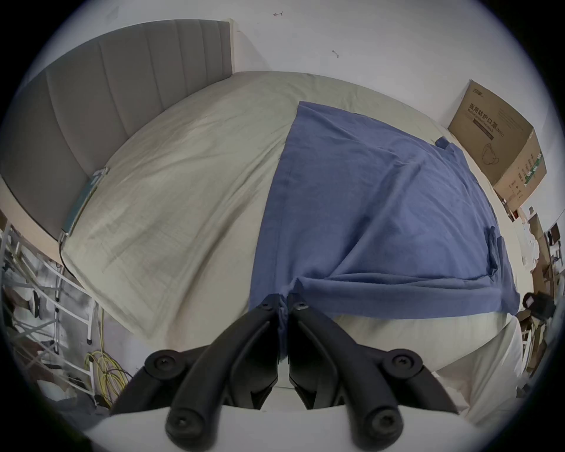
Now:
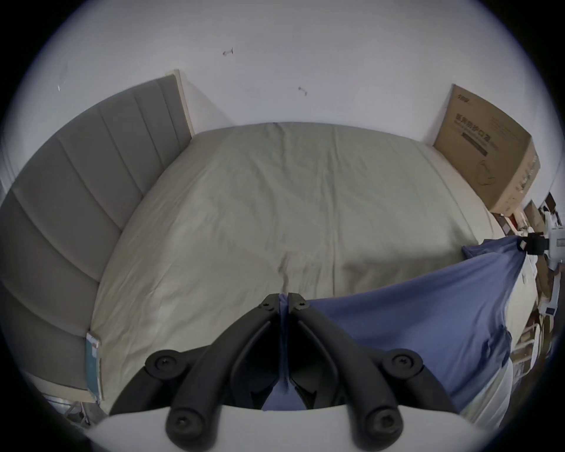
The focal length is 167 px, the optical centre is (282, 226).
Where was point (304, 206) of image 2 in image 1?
[328, 103]
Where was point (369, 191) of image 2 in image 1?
[380, 114]
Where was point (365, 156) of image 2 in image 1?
[380, 103]
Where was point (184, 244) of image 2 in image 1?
[229, 105]
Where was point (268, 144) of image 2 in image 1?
[302, 80]
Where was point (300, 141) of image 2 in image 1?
[328, 84]
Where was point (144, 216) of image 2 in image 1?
[189, 100]
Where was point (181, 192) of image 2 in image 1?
[226, 90]
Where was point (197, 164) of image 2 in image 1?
[240, 82]
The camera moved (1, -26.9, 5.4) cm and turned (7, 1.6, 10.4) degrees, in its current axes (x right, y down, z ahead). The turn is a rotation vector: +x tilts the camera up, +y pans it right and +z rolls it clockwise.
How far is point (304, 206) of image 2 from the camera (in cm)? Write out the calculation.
Same point in image 1: (328, 103)
Lens distortion: too large to triangulate
Estimated depth ≈ 36.2 cm
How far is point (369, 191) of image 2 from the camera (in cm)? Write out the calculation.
Same point in image 1: (380, 114)
Lens distortion: too large to triangulate
Estimated depth ≈ 39.6 cm
